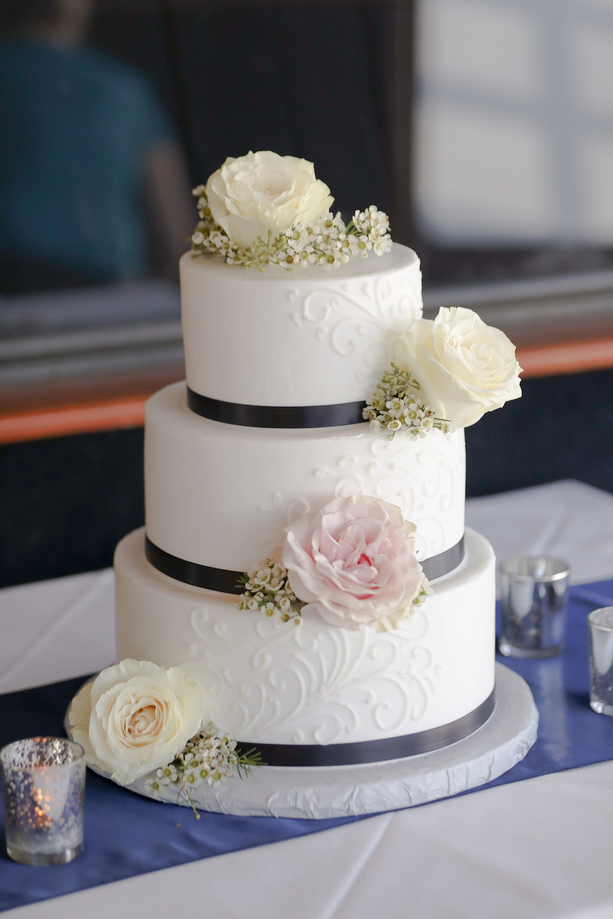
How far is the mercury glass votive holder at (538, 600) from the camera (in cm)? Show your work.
Endpoints: (534, 555), (534, 658)
Real size ≈ 7.0 cm
Apparent size = 658 − 555 = 103 px
Focal length ≈ 2240 px
Depth = focal length × real size ÷ apparent size = 2240 × 7.0 ÷ 103 = 152.2 cm
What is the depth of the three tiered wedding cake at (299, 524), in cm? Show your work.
Endpoints: (291, 155), (291, 816)
Real size ≈ 39.3 cm
Apparent size = 816 − 155 = 661 px
Depth = focal length × real size ÷ apparent size = 2240 × 39.3 ÷ 661 = 133.2 cm
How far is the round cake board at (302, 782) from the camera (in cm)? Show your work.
Endpoints: (70, 738), (538, 723)
Real size ≈ 27.6 cm
Apparent size = √((538 − 70)² + (738 − 723)²) = 468 px
Depth = focal length × real size ÷ apparent size = 2240 × 27.6 ÷ 468 = 132.1 cm
